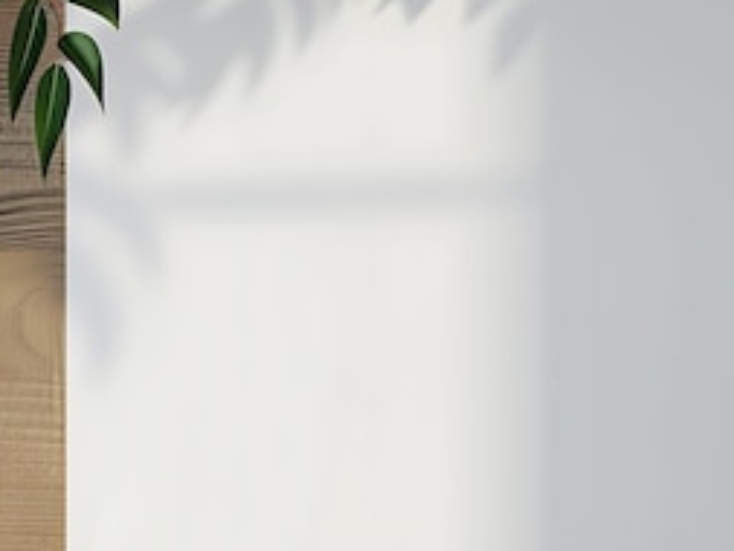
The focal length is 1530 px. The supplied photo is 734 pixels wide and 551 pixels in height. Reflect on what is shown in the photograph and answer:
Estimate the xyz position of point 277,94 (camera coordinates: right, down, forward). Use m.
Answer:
(-0.06, -0.11, 0.98)

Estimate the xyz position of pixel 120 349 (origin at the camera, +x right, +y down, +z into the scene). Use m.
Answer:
(-0.15, 0.05, 0.99)

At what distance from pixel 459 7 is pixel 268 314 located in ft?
0.75

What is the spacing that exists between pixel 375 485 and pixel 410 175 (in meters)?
0.20

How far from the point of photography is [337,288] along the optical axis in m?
0.98

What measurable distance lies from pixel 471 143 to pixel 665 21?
0.47 feet

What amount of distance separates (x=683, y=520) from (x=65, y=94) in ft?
1.48

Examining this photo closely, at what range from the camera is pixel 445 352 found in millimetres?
966

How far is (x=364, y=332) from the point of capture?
973 millimetres

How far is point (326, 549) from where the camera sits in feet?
3.20

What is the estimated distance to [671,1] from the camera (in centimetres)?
96

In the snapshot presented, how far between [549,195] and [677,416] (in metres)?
0.16

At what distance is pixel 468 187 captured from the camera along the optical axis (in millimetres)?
965

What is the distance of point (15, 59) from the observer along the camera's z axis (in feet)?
2.82

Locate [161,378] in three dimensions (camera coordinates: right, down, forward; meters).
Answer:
(-0.13, 0.07, 0.99)

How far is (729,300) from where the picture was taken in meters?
0.95

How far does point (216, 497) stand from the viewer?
3.23 ft

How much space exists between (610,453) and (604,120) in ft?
0.69
